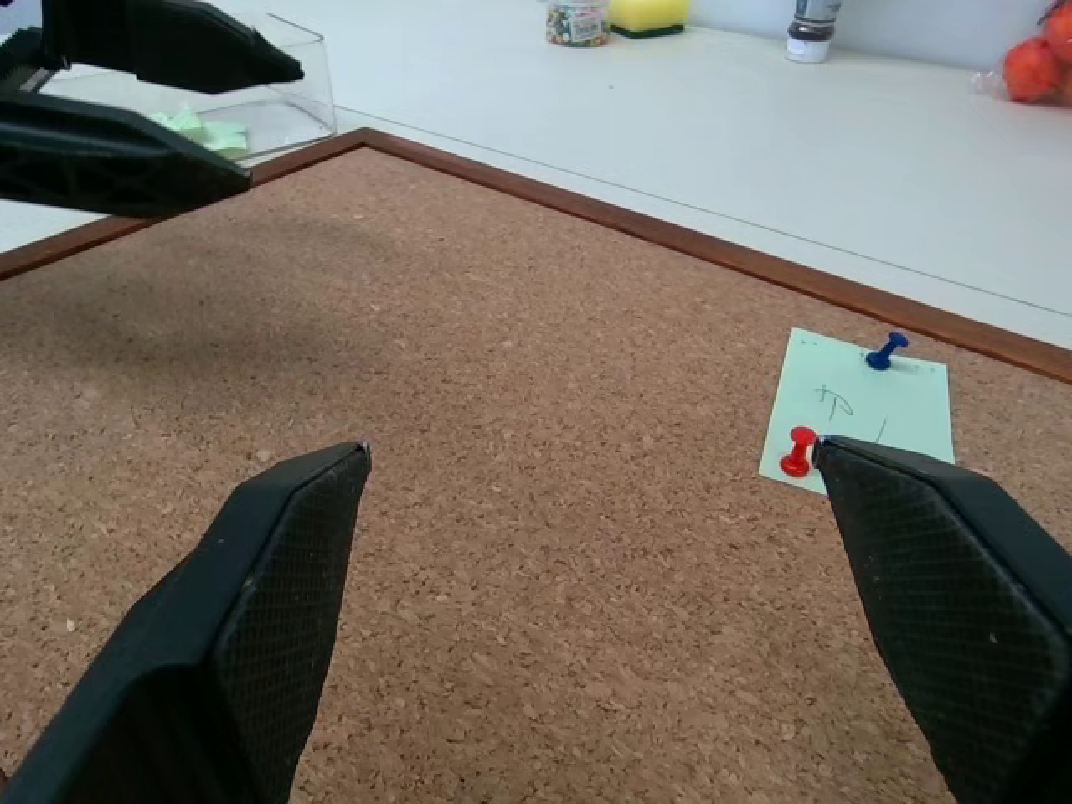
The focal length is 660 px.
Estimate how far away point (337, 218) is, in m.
0.29
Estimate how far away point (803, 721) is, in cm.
12.8
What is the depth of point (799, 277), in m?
0.26
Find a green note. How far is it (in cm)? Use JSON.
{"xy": [831, 394], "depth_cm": 20.5}
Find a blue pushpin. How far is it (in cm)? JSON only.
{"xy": [876, 359], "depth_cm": 21.5}
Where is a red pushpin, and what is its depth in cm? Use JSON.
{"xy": [794, 464], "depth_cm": 18.0}
